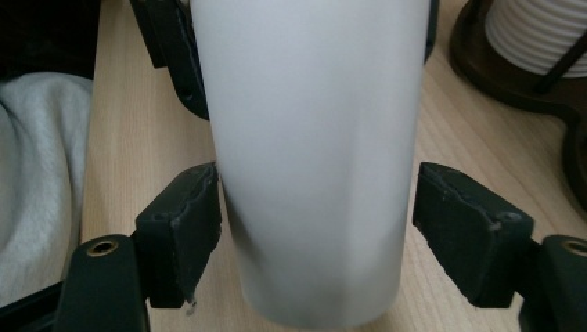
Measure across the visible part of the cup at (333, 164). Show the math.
Physical size ≈ 5.1 cm
Edges: (218, 164), (411, 164)
Apparent size = 411 − 218 = 193 px
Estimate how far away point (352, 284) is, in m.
0.08
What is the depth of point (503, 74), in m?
0.18
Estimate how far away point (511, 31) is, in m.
0.17
